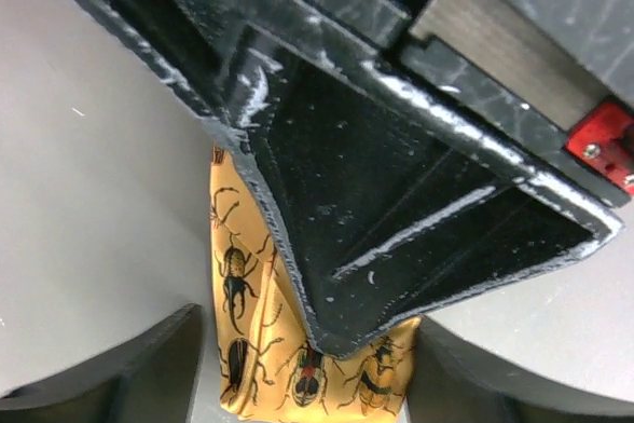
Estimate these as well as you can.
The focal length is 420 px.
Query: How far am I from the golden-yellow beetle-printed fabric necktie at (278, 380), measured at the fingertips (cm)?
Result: 2.7 cm
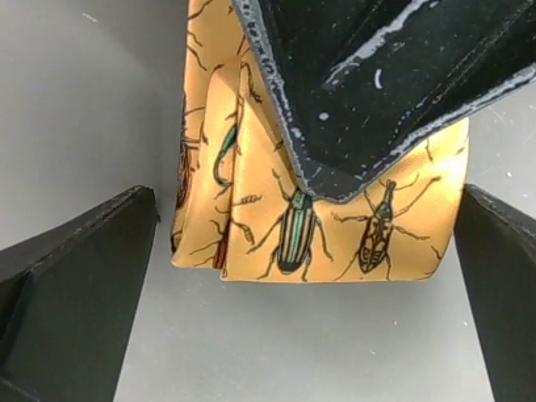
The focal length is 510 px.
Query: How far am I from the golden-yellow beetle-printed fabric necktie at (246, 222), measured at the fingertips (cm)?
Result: 3.0 cm
